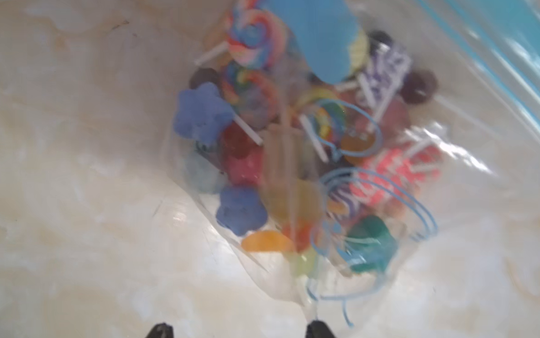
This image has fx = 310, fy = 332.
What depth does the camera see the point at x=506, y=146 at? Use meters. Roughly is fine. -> 0.15 m, roughly.
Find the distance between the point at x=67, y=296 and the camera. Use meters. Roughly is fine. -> Its depth is about 0.17 m.
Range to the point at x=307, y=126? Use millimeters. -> I'd estimate 130 mm.
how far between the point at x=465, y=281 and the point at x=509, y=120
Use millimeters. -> The distance is about 75 mm.
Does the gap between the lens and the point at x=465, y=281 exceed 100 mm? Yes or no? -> Yes.
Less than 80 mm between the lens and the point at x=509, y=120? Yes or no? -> No.
